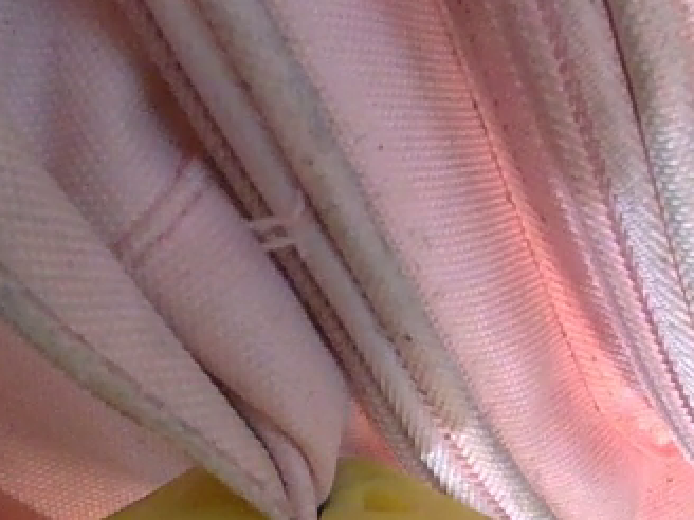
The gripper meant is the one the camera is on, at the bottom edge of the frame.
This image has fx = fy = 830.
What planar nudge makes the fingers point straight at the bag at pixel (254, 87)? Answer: Left: 0.4 cm, up: 4.9 cm.
